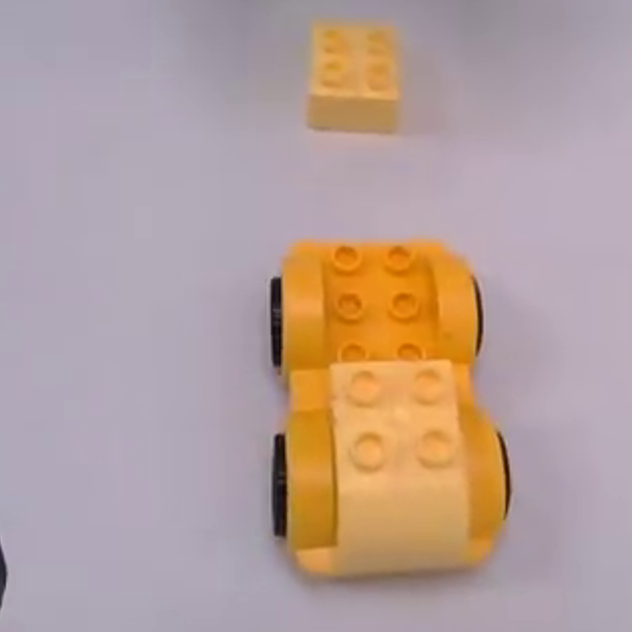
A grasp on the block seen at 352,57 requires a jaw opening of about 0.031 m.
